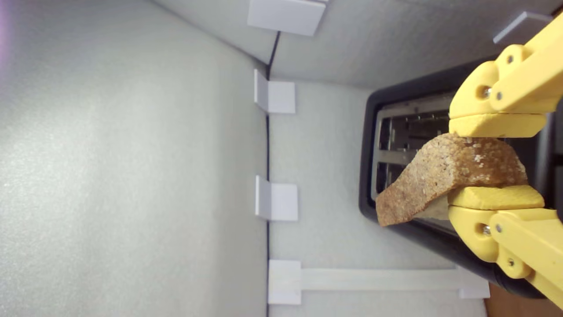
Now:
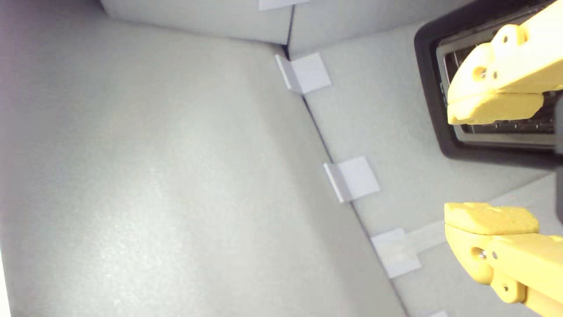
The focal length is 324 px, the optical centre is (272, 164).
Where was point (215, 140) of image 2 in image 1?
[159, 111]
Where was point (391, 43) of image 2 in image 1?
[359, 101]
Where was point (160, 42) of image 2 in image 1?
[150, 14]
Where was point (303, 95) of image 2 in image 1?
[268, 113]
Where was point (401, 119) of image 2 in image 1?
[341, 167]
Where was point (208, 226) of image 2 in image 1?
[114, 176]
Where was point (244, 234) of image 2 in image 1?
[145, 197]
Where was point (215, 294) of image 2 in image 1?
[90, 232]
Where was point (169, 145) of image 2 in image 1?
[114, 97]
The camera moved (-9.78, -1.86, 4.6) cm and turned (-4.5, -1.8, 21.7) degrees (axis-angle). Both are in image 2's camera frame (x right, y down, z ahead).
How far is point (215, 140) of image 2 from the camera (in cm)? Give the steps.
Match in image 1: (159, 111)
Lens distortion: small
Without the rotation = (159, 111) rotated by (4.5, 1.8, -21.7) degrees = (153, 130)
Disparity in x = 153 − 215 = -62 px
Pixels from centre = 153 − 272 = -119 px
Depth = (focal length × move right − pixels from centre × move ahead) / disparity = (324 × (-9.78) − (-119) × 4.6) / (-62) = (-3168.72 − (-547.4)) / (-62) = -2621.32 / (-62) = 42.3 cm
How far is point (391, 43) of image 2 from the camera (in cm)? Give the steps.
Match in image 1: (359, 101)
Lens distortion: small
Without the rotation = (359, 101) rotated by (4.5, 1.8, -21.7) degrees = (337, 43)
Disparity in x = 337 − 391 = -54 px
Pixels from centre = 337 − 272 = 65 px
Depth = (focal length × move right − pixels from centre × move ahead) / disparity = (324 × (-9.78) − 65 × 4.6) / (-54) = (-3168.72 − 299) / (-54) = -3467.72 / (-54) = 64.2 cm
